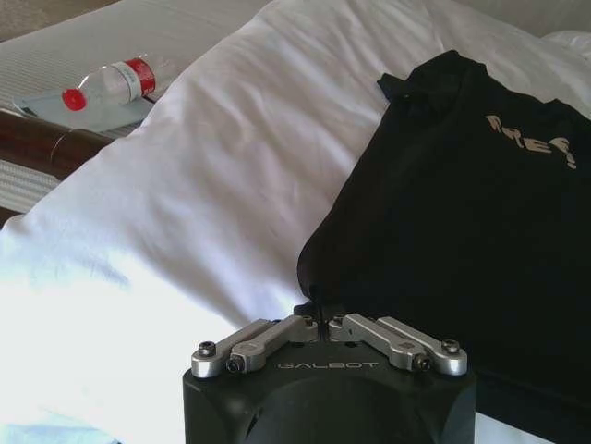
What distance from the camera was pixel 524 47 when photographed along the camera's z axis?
1.14 m

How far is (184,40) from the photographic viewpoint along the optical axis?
3.017 ft

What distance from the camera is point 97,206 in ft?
0.79

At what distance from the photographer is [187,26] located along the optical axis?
99.5cm

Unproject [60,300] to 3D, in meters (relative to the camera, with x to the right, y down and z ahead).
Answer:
(-0.136, 0.042, 0.208)

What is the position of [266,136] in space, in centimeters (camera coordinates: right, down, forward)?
(-2.9, -8.3, 33.5)

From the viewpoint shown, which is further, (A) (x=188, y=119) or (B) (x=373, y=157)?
(B) (x=373, y=157)

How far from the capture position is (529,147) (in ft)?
1.75

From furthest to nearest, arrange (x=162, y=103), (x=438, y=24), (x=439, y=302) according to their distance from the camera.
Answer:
(x=438, y=24) > (x=162, y=103) > (x=439, y=302)

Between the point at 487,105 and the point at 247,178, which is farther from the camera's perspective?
the point at 487,105

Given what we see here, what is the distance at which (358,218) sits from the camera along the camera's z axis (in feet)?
1.00

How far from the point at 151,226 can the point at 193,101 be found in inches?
6.31

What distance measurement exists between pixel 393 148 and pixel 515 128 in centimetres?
31.1

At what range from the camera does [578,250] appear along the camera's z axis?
1.253 ft

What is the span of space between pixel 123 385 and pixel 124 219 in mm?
101

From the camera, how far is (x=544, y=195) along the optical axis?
0.44 metres

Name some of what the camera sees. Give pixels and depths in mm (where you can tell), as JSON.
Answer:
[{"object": "water bottle", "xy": [106, 86]}, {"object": "T-shirt", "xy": [463, 212], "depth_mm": 366}]

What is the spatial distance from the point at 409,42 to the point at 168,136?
68.2 centimetres
